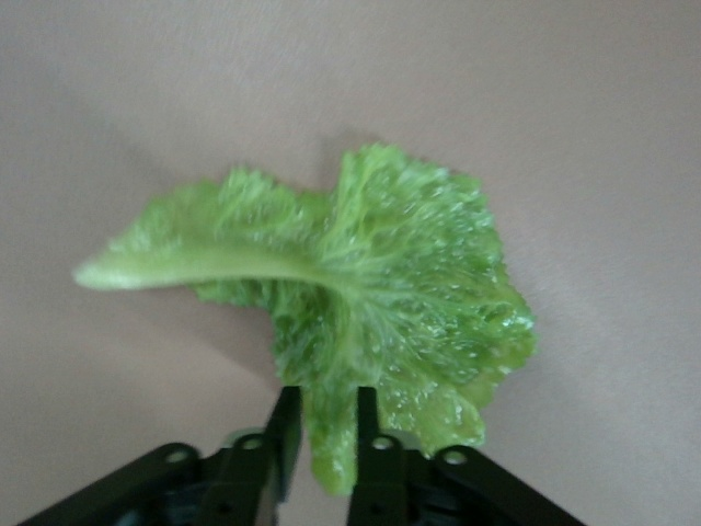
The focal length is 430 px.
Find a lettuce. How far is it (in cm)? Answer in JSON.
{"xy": [378, 276], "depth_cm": 16.6}
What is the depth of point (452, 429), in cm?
17.6
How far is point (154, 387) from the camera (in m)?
0.188
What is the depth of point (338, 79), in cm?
15.8
